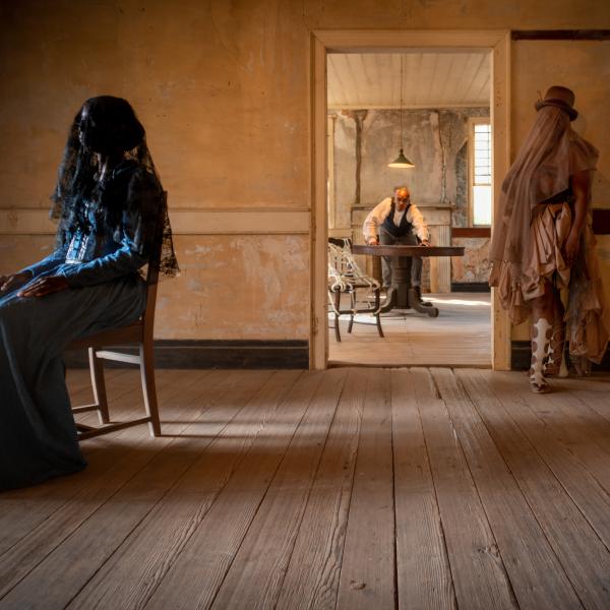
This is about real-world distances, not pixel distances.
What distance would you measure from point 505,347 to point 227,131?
2387 mm

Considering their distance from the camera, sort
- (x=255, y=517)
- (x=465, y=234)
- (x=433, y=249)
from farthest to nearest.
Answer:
(x=465, y=234) → (x=433, y=249) → (x=255, y=517)

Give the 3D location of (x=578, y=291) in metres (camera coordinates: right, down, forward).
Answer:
(1.61, -0.08, 4.30)

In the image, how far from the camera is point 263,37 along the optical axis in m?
4.95

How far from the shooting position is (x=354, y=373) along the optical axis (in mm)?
4832

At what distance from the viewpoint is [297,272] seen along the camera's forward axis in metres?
5.04

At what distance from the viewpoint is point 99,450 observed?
2924 millimetres

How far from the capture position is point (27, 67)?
5066mm

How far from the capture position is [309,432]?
3221 mm

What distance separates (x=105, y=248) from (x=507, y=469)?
176cm

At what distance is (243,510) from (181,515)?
0.19 m

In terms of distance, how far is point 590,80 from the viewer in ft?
15.7

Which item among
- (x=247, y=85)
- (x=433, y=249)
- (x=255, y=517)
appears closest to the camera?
(x=255, y=517)

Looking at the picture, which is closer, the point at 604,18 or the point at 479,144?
the point at 604,18

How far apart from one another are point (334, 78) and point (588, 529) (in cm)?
983

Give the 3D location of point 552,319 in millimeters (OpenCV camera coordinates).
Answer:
(1424, 85, 4219)

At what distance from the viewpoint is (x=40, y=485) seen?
247 centimetres

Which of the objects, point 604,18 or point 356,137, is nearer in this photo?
point 604,18

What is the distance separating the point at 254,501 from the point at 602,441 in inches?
62.2

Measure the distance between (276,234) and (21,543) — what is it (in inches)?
131

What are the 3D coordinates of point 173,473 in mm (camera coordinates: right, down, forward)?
(-468, 598, 2605)

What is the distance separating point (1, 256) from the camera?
17.0 feet

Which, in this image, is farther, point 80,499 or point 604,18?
point 604,18
